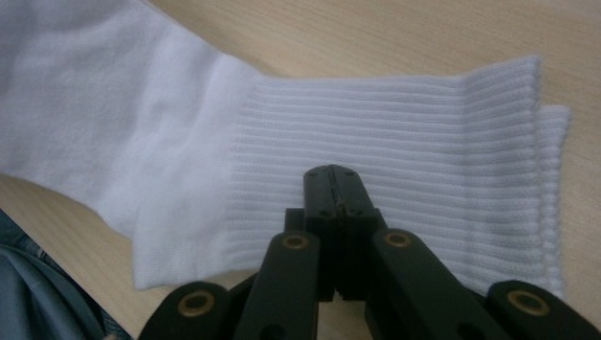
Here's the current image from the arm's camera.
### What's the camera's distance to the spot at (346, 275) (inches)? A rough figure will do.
3 in

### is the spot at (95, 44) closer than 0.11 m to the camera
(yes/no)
No

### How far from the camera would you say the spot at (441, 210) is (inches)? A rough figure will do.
4 in

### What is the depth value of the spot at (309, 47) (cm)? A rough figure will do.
14 cm

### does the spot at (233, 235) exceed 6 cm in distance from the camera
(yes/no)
Yes

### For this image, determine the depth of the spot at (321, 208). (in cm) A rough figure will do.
8 cm

